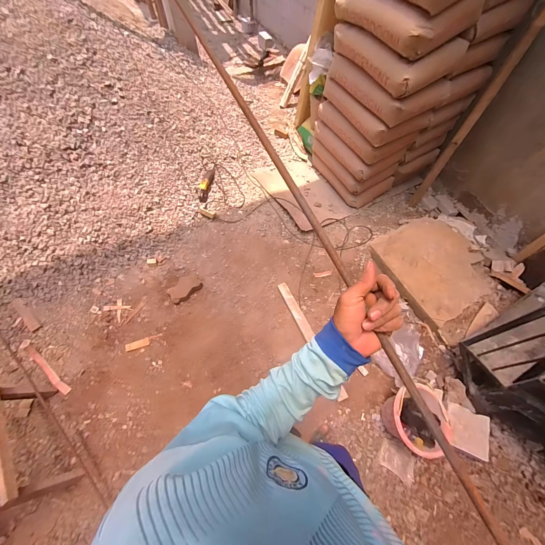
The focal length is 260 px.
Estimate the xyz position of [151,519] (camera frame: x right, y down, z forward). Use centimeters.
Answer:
(-8.7, 17.7, 18.4)

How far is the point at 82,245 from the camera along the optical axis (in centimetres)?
180.2

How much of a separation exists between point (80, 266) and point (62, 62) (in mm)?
1415

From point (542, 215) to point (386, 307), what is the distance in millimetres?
1957

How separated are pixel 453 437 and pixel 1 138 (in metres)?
3.191

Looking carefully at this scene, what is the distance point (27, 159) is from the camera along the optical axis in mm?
1780

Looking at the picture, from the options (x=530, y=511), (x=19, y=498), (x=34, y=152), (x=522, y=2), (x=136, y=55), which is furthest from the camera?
(x=136, y=55)

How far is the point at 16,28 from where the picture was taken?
1.668 m

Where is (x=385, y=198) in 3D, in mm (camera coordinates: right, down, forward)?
(944, -620, 2152)

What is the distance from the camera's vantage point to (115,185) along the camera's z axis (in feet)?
6.347

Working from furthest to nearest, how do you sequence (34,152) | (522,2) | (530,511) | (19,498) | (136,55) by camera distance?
1. (136,55)
2. (34,152)
3. (522,2)
4. (530,511)
5. (19,498)

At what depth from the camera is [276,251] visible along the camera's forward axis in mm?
1888

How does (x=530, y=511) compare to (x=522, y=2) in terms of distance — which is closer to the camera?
(x=530, y=511)

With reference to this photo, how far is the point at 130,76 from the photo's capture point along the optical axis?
1921mm

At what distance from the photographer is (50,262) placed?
174.8 cm

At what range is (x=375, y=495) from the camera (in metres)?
1.140

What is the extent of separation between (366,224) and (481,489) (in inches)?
62.66

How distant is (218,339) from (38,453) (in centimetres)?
95.1

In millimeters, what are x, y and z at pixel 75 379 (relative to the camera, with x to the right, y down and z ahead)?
(-1091, 592, 1419)

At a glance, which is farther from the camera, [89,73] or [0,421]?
[89,73]

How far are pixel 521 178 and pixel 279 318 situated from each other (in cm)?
173.0

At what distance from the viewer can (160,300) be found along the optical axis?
1693 mm
